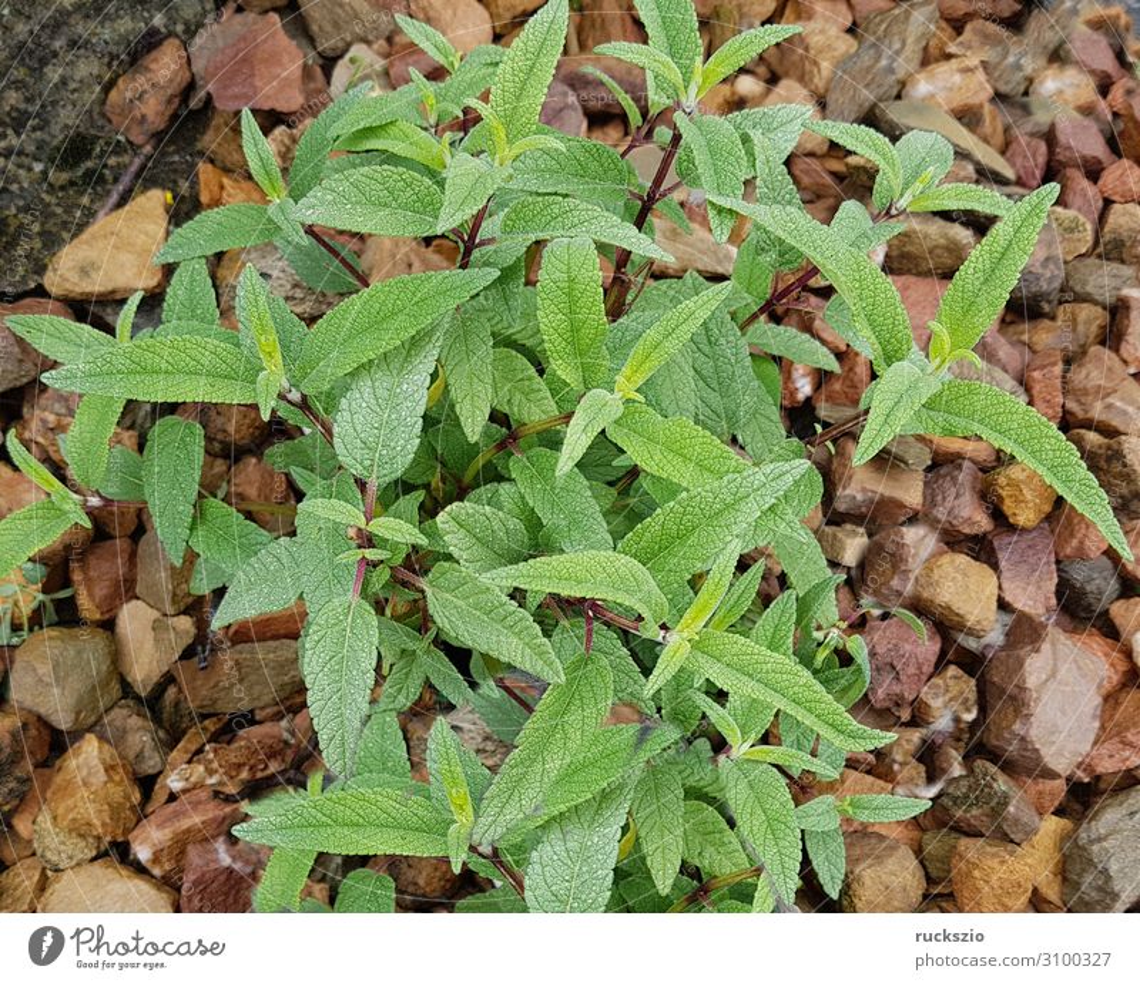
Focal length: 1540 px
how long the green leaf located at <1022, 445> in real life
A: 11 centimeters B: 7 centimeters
B
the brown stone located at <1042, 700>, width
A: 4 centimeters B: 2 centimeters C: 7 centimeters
A
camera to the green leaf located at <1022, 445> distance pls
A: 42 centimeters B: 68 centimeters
A
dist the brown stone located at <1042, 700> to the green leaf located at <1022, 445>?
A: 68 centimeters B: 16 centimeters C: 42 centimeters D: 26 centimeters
B
